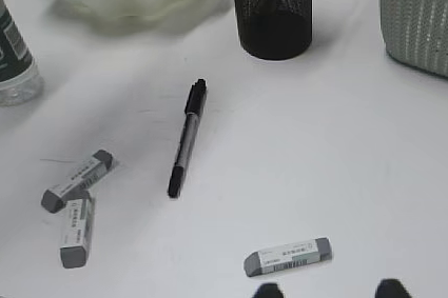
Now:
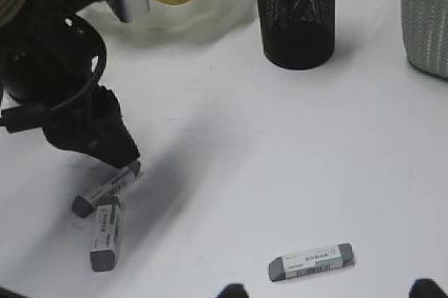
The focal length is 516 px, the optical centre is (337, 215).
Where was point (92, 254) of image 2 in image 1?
[62, 250]
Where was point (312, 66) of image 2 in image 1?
[289, 57]
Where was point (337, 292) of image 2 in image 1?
[314, 287]
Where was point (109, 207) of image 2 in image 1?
[79, 202]
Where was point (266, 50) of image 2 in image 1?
[242, 40]
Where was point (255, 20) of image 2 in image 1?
[231, 9]
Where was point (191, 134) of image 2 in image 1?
[165, 126]
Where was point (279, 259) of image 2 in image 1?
[256, 254]
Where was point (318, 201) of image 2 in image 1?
[296, 195]
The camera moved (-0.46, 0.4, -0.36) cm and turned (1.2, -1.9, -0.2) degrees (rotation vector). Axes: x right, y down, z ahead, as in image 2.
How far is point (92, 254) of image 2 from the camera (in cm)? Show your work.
In image 1: (62, 250)
Lens distortion: small
With the camera's turn undone = (62, 250) rotated by (-1.2, 1.9, 0.2) degrees = (83, 259)
Shift in x = 83 - 92 = -9 px, too small to triangulate
Depth ~ 37.9 cm
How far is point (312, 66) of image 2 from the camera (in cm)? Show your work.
In image 1: (289, 57)
Lens distortion: small
With the camera's turn undone = (289, 57) rotated by (-1.2, 1.9, 0.2) degrees = (307, 69)
Shift in x = 307 - 312 = -5 px, too small to triangulate
Depth ~ 52.6 cm
